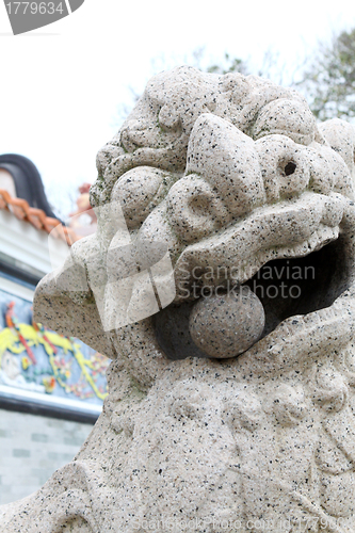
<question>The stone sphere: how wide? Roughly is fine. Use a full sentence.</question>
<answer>The breadth of the stone sphere is about 110 mm.</answer>
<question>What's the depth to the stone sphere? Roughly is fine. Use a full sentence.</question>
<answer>The camera depth at the stone sphere is 1082 mm.</answer>
